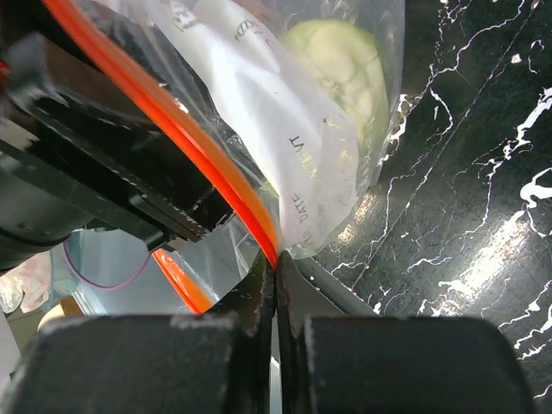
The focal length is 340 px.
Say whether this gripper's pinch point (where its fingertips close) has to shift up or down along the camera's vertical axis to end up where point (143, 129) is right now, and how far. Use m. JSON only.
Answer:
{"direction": "up", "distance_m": 0.046}

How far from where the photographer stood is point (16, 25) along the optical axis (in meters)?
0.10

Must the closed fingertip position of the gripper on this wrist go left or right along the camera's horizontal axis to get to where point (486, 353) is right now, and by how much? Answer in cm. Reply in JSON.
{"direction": "right", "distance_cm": 2.1}

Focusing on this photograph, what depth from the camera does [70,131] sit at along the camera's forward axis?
8.9 cm

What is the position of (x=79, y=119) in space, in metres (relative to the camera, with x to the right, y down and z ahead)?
(-0.055, -0.025, 0.091)

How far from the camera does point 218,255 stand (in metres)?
0.50

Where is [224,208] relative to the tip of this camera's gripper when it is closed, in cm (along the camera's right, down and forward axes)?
(-2.5, -2.1, 1.5)

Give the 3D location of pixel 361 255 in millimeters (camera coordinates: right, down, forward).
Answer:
(87, 48, 357)

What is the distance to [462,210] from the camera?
0.29m

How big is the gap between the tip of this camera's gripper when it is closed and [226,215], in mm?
35

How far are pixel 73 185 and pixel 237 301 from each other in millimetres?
70

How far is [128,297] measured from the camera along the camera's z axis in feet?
2.37

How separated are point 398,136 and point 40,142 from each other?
28.6 centimetres

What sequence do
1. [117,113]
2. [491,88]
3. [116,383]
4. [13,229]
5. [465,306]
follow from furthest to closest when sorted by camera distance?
[465,306], [491,88], [13,229], [117,113], [116,383]

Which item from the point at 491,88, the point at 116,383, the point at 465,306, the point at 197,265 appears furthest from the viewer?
the point at 197,265

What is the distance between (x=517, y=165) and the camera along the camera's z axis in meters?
0.26

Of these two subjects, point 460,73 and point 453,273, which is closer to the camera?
point 460,73

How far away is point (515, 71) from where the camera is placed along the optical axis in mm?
251

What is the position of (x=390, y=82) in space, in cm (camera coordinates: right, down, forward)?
(10.1, -11.7, 30.7)

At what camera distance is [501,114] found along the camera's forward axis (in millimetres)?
261

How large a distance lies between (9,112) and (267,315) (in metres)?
0.09

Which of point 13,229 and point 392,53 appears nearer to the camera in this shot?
point 13,229

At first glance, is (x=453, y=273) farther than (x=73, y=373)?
Yes

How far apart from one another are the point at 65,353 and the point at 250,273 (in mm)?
80

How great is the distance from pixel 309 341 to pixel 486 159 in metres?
0.29

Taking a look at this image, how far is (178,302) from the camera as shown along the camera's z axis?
23.48 inches

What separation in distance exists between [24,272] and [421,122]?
892 millimetres
